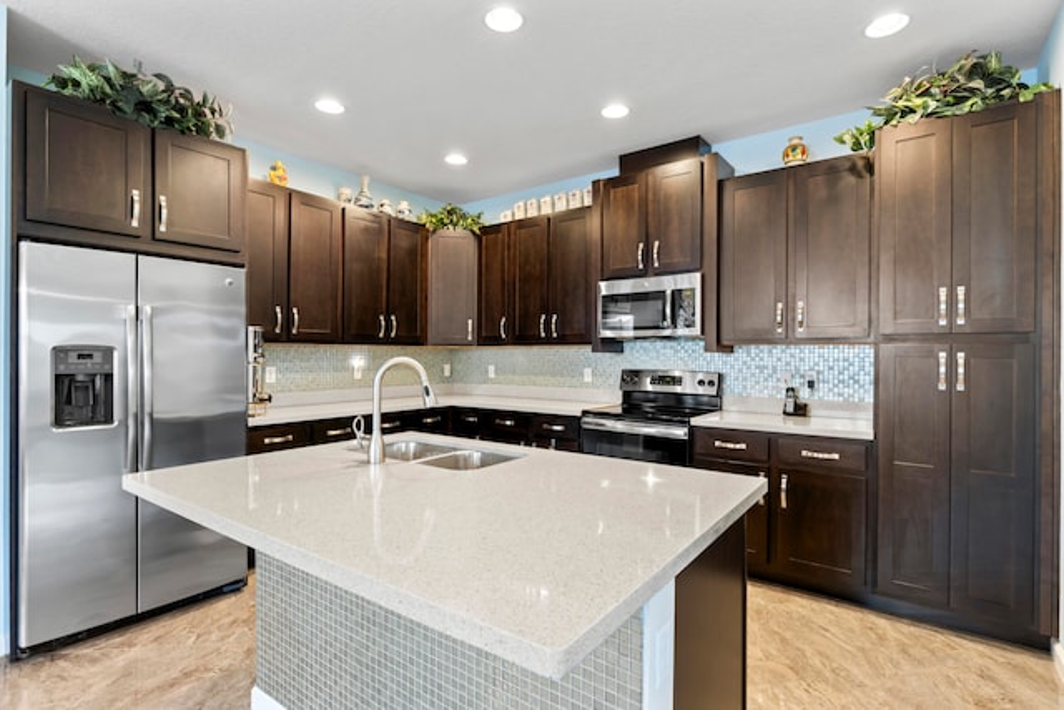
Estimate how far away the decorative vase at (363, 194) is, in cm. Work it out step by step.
Endpoints: (364, 175), (363, 208)
True size: about 25.7 cm
Apparent size = sqrt((364 - 363)^2 + (208 - 175)^2) = 33 px
Focal length: about 540 px
Distance from the camera = focal length * true size / apparent size = 540 * 25.7 / 33 = 420.5 cm
